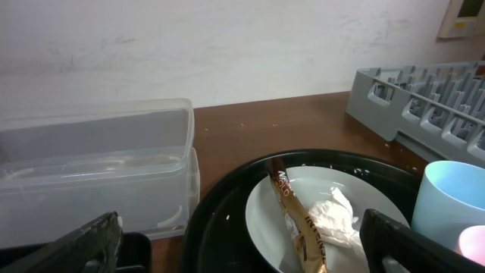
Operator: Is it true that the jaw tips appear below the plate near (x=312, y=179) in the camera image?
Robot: yes
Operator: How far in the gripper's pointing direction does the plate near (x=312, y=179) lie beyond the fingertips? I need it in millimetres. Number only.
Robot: 233
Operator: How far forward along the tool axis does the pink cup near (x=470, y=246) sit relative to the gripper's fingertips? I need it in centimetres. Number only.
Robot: 6.3
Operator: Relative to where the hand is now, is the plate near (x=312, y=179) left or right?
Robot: right
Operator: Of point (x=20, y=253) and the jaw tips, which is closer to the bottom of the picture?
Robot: point (x=20, y=253)
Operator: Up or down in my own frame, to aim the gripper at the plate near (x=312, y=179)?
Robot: down
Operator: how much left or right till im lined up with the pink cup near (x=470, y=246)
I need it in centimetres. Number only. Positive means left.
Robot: -17.9
